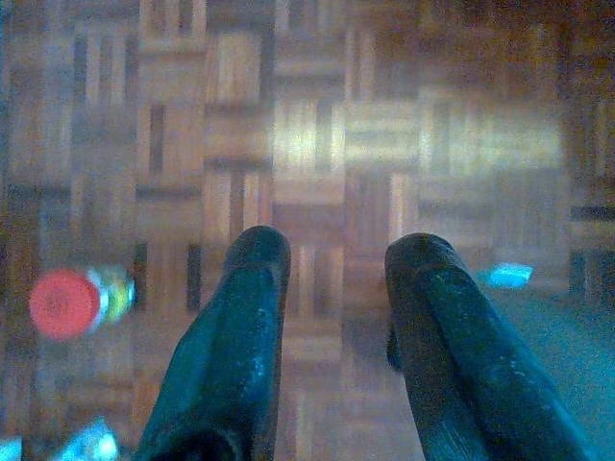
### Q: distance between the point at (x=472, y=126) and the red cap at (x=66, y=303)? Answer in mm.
690 millimetres

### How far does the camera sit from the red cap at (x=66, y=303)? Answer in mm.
553 millimetres

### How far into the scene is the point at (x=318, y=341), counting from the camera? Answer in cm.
66.2 centimetres

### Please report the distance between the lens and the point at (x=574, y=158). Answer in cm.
64.6 centimetres

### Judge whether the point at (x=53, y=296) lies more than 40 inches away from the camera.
no

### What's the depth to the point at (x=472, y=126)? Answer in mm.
655 millimetres

